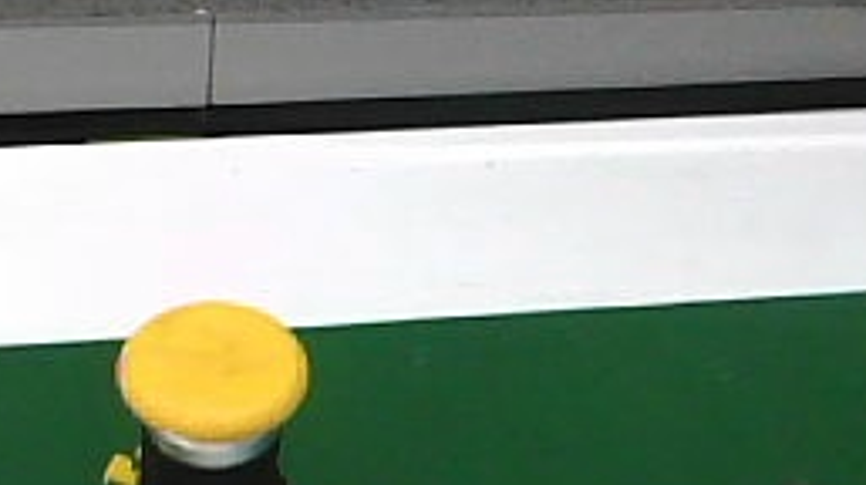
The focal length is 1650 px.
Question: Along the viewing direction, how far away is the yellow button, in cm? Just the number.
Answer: 32.6

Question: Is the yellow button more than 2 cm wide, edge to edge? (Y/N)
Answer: Y

